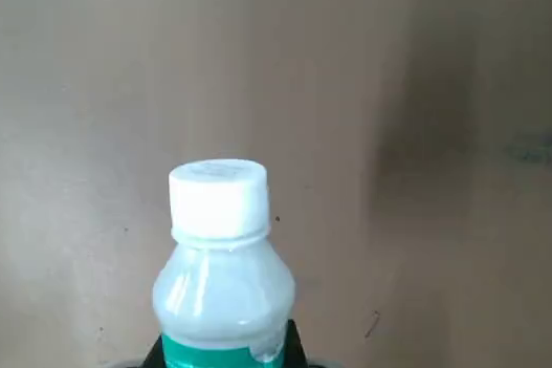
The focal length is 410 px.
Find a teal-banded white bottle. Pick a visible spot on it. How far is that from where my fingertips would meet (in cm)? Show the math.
Where the fingertips would meet: pixel (233, 336), depth ≈ 15.6 cm
Teal-banded white bottle: pixel (223, 297), depth ≈ 10.9 cm
Forward = object depth - fingertip depth = 10.9 - 15.6 = -4.7 cm
Right of the fingertips ≈ 0.0 cm
Down from the fingertips ≈ -2.7 cm
Straight-line distance = √(forward² + right² + down²) = √((-4.7)² + 0.0² + (-2.7)²) = 5.4 cm
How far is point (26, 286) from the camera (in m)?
0.29
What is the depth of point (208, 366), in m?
0.11
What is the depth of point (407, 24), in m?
0.23
